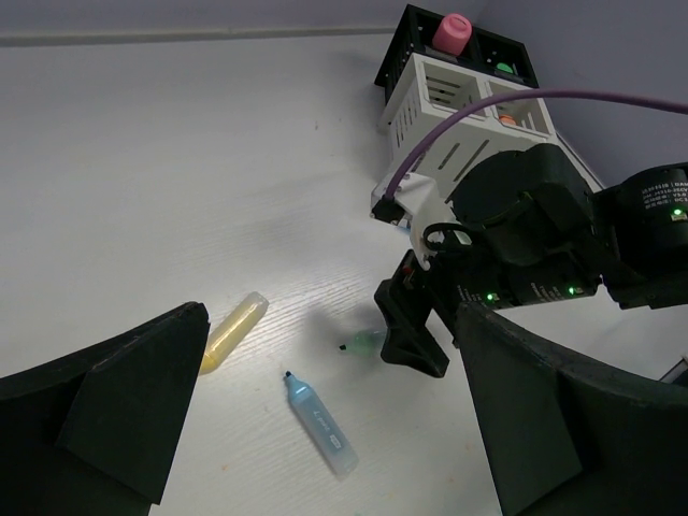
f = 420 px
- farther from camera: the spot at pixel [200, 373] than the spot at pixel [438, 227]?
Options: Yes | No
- Yes
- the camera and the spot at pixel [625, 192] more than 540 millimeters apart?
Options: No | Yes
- No
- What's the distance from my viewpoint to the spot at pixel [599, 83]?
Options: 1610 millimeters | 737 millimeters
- 737 millimeters
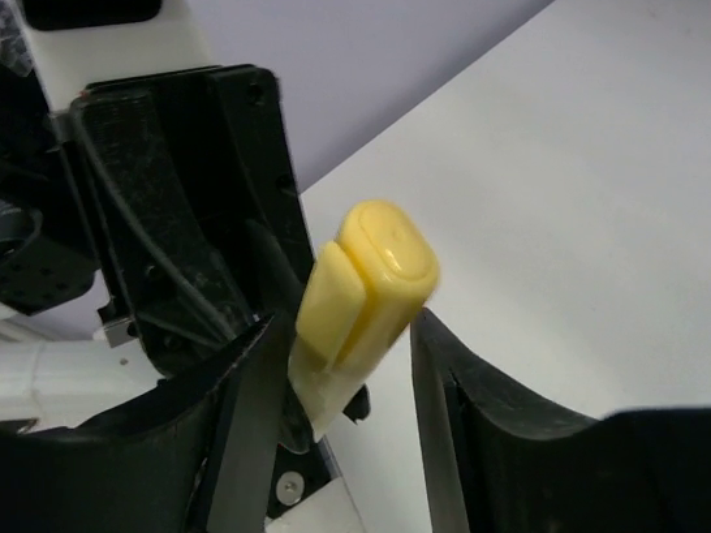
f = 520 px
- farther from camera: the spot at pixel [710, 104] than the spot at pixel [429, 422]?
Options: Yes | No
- Yes
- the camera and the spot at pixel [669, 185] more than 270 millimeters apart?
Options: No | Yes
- Yes
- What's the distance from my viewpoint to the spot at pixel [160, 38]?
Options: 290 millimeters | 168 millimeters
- 168 millimeters
